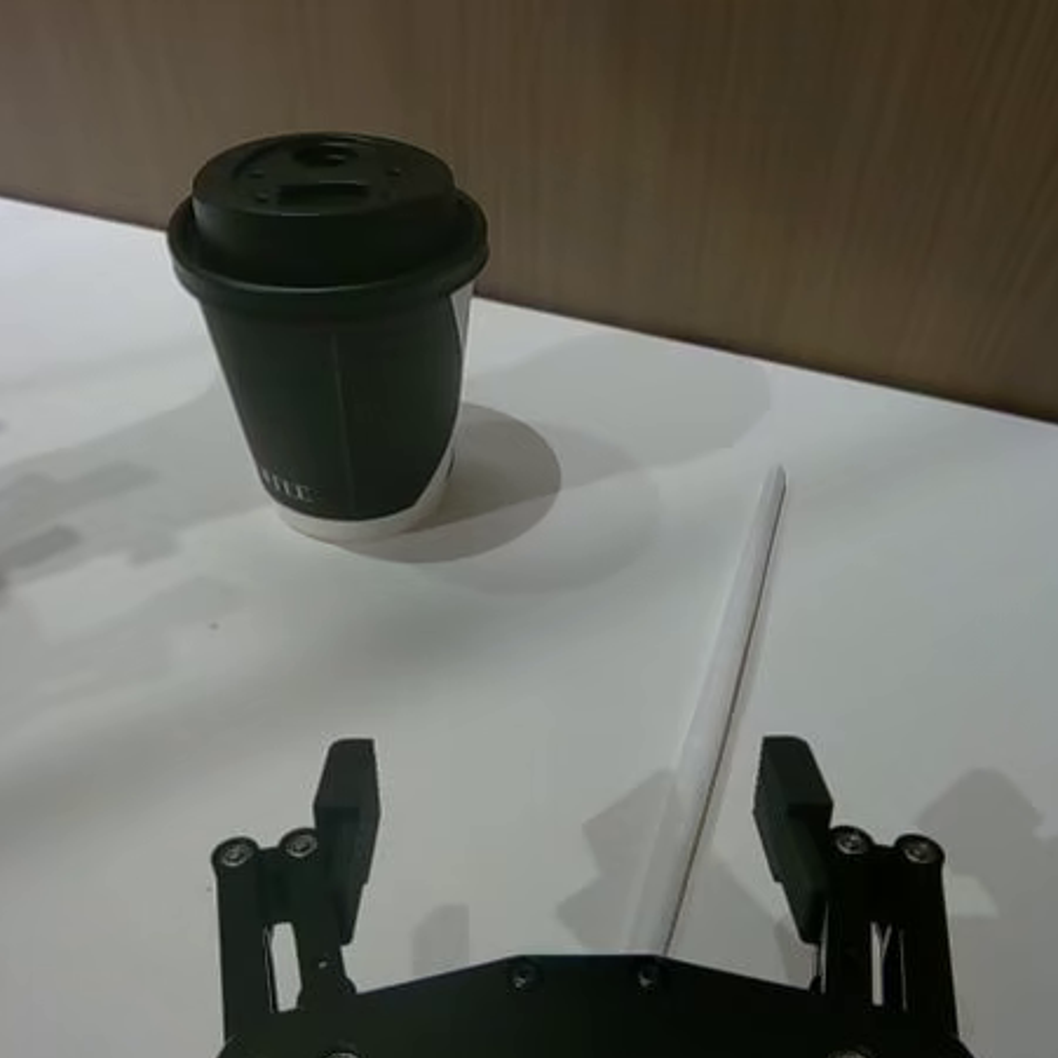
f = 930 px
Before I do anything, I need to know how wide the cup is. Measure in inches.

3.0

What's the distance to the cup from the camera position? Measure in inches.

9.0

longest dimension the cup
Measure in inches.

4.7

